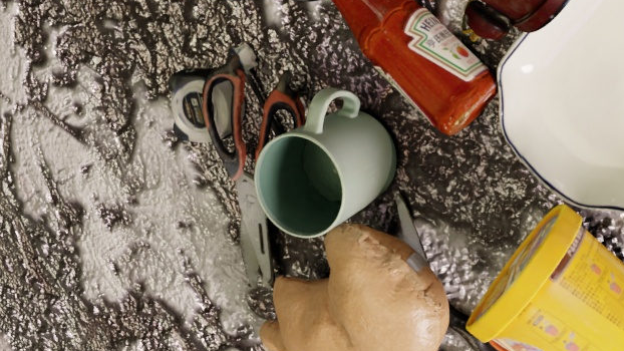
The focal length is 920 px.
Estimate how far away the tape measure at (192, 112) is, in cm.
83.9
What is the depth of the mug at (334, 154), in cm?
74.3
